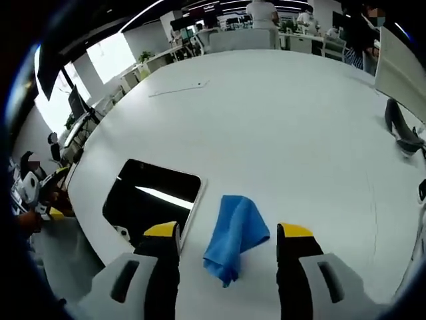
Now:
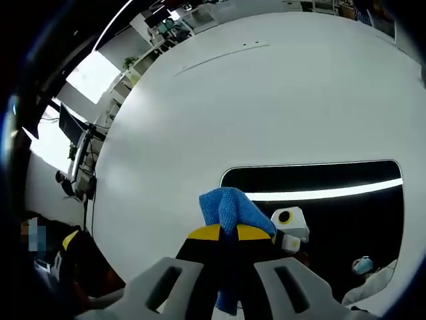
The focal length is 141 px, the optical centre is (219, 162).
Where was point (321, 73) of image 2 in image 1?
[207, 113]
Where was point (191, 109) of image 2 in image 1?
[138, 125]
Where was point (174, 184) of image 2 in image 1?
[114, 160]
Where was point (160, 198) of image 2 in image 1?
[107, 165]
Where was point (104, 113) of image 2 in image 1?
[108, 97]
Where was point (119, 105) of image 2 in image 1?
[123, 93]
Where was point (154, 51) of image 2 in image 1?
[170, 53]
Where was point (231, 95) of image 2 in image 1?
[154, 122]
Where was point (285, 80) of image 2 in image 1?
[181, 117]
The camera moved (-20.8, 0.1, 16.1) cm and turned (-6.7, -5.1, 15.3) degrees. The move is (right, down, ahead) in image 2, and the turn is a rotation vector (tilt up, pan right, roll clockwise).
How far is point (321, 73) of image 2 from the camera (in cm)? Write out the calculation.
Same point in image 1: (207, 113)
Lens distortion: too large to triangulate
Estimated depth ~ 15.4 cm
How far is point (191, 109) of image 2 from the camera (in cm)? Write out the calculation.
Same point in image 1: (138, 125)
Lens distortion: too large to triangulate
Estimated depth ~ 24.4 cm
